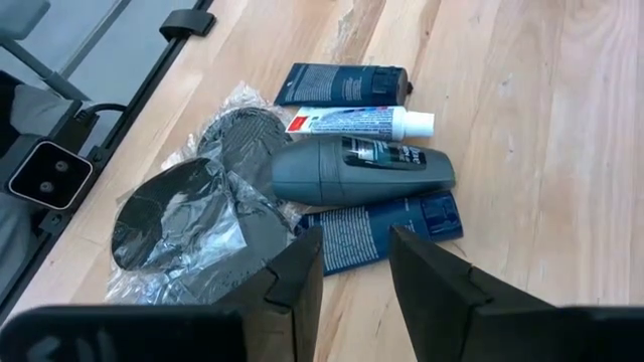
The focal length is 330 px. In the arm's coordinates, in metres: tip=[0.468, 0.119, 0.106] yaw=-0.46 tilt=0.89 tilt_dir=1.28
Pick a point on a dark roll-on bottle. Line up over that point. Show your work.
Dark roll-on bottle: at (363, 168)
Where the gripper would land: (376, 293)
Gap right in the image ≈ 0.000 m
Gap up in the image ≈ 0.061 m
Image right, in the arm's axes = (cos(yaw), sin(yaw)) = (cos(-0.46), sin(-0.46)) = (0.896, -0.444)
Image up, in the arm's axes = (-sin(yaw), cos(yaw)) = (0.444, 0.896)
Move = gap right · image right + gap up · image up = 0.000 · (0.896, -0.444) + 0.061 · (0.444, 0.896) = (0.027, 0.055) m
New position = tip + move = (0.468, 0.119) + (0.027, 0.055) = (0.495, 0.174) m
Distance to move = √(0.027² + 0.055²) = 0.061 m
Lined up before moving (within 0.02 m)? 0.061 ≥ 0.02, so no
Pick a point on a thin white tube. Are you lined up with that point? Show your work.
Thin white tube: at (358, 123)
Where the gripper would land: (376, 293)
Gap right in the image ≈ -0.002 m
Gap up in the image ≈ 0.107 m
Image right, in the arm's axes = (cos(yaw), sin(yaw)) = (cos(-0.46), sin(-0.46)) = (0.896, -0.444)
Image up, in the arm's axes = (-sin(yaw), cos(yaw)) = (0.444, 0.896)
Move = gap right · image right + gap up · image up = -0.002 · (0.896, -0.444) + 0.107 · (0.444, 0.896) = (0.046, 0.097) m
New position = tip + move = (0.468, 0.119) + (0.046, 0.097) = (0.514, 0.216) m
Distance to move = √(0.046² + 0.097²) = 0.107 m
Lined up (within 0.02 m)? 0.107 ≥ 0.02, so no
